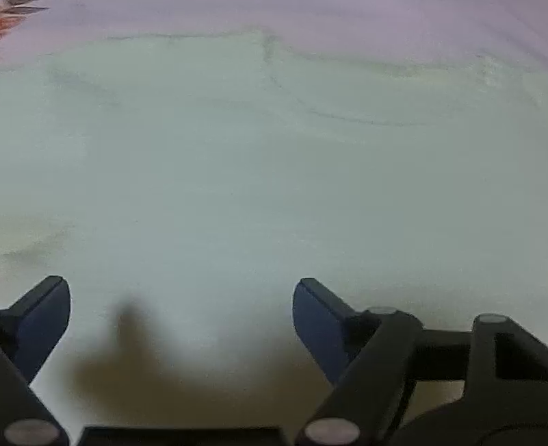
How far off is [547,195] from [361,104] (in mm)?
123

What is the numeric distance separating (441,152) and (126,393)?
202 millimetres

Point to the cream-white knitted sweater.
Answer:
(196, 181)

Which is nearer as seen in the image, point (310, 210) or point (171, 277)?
point (171, 277)

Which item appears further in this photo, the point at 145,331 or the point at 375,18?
the point at 375,18

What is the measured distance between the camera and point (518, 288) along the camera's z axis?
8.92 inches

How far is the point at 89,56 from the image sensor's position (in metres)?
0.29

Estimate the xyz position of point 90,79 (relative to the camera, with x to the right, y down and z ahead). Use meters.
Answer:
(-0.108, -0.085, 0.279)

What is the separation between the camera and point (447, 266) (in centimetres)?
23.1

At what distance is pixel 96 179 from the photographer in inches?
9.49

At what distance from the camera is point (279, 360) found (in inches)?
7.93

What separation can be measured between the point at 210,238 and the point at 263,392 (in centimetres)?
7.5

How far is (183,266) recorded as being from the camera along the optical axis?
0.721 ft

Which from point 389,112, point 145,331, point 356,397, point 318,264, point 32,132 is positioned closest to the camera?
point 356,397

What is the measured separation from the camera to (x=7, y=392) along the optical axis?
0.07 metres

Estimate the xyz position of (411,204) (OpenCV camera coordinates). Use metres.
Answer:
(0.070, -0.008, 0.250)

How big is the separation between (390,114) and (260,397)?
0.17 meters

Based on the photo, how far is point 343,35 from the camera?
325 mm
